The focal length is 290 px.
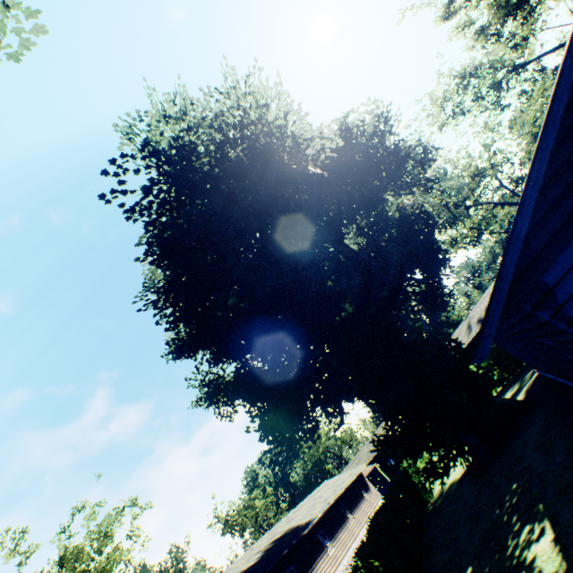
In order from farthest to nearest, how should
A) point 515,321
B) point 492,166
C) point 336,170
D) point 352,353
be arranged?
point 492,166 > point 352,353 > point 336,170 > point 515,321

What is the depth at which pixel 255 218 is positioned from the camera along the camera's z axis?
14.5 m

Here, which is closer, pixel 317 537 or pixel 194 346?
pixel 194 346

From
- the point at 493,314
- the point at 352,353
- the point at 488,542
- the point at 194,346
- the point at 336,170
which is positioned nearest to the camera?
the point at 493,314

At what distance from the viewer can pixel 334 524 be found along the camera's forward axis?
26109 millimetres

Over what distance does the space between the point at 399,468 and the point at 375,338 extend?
1017 cm

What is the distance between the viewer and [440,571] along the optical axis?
10484 millimetres

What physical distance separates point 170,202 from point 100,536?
29.1 meters

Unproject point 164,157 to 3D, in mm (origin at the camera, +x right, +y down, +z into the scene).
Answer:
(-5495, -5817, 12883)

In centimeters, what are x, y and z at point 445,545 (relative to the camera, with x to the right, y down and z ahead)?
(655, 1069, 1181)

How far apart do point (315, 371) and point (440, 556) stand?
11.0 metres

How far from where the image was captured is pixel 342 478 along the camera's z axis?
33.4 metres

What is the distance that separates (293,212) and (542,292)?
1421 centimetres

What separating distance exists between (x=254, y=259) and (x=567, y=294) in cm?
1353

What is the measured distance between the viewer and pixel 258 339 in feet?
74.0

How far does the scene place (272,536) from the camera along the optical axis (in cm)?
2489

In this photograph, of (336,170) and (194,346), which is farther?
(194,346)

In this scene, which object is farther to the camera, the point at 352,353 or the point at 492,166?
the point at 492,166

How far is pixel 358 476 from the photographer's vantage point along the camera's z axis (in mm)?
34156

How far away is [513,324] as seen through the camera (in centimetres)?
735

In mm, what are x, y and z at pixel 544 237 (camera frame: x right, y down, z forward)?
(4459, -842, 4945)

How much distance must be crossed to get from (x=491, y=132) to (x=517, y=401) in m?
28.8

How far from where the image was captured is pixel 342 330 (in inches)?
779
